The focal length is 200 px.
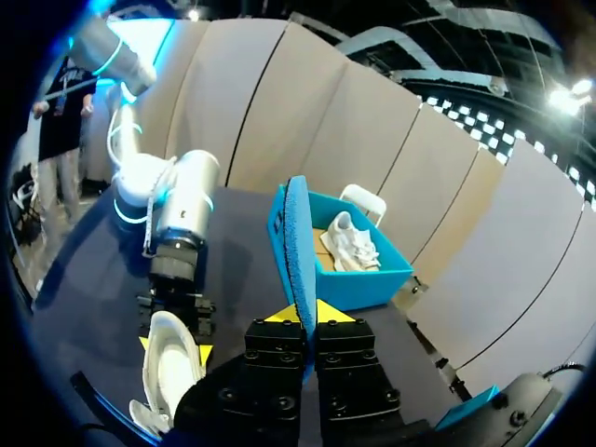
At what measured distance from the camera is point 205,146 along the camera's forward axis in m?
1.33

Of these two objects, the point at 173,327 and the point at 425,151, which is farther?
the point at 425,151

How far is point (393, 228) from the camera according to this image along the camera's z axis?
2.02 m

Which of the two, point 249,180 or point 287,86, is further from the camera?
point 249,180

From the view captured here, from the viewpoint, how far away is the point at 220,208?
0.63 metres

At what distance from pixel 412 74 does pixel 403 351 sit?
5.47 meters

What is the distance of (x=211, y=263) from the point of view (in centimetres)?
41.9

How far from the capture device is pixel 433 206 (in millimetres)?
1802

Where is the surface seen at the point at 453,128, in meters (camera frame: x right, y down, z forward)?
(1.426, -1.014, 1.390)

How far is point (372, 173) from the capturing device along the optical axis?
5.917ft

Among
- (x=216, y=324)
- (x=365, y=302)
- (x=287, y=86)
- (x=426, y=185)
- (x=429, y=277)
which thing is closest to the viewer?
(x=216, y=324)

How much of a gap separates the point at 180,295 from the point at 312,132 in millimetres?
1691

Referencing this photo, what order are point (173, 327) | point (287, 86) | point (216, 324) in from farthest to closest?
point (287, 86) > point (216, 324) > point (173, 327)

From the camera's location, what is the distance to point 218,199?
2.178ft

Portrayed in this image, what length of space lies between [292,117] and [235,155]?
55.3 centimetres

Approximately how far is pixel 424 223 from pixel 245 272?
6.676 feet

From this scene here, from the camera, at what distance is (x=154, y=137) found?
1.23 meters

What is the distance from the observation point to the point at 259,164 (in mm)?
1528

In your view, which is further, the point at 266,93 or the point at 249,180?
the point at 249,180

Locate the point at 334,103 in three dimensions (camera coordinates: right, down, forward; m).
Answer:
(0.211, -1.111, 1.480)

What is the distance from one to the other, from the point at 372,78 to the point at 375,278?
5.860ft

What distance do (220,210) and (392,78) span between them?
5211mm

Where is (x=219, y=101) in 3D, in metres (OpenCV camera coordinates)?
(-0.709, -0.982, 1.162)
